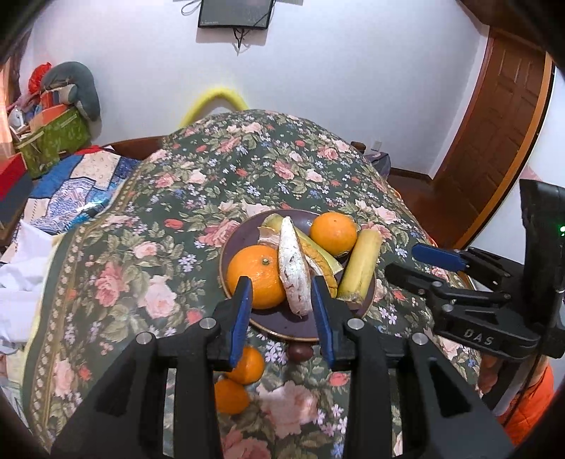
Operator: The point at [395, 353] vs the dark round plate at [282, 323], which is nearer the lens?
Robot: point at [395, 353]
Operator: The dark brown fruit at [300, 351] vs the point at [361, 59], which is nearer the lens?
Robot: dark brown fruit at [300, 351]
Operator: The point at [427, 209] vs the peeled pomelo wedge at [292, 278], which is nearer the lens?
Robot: peeled pomelo wedge at [292, 278]
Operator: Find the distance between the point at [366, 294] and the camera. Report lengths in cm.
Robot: 22.0
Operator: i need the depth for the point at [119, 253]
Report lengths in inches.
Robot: 8.3
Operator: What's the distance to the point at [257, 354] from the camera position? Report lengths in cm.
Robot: 16.8
